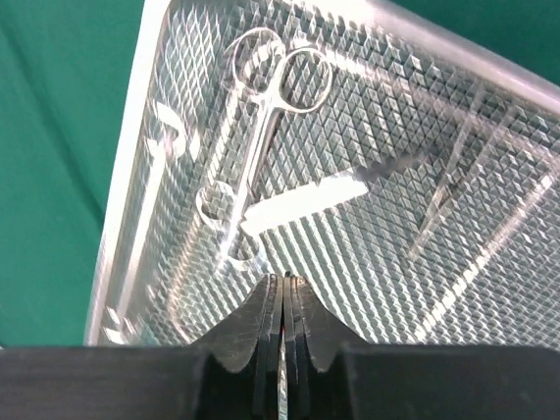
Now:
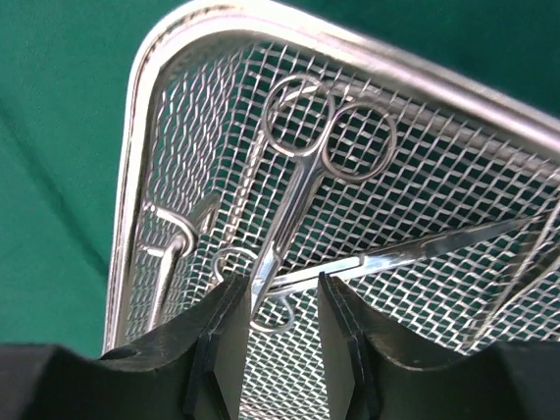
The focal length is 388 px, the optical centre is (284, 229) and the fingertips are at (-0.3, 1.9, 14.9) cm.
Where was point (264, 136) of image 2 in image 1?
[236, 83]
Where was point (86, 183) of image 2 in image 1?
[92, 132]
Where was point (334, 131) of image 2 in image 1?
[286, 75]
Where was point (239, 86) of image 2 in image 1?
[222, 39]
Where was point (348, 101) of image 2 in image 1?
[294, 48]
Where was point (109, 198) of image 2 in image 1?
[110, 146]
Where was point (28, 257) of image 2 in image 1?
[32, 205]
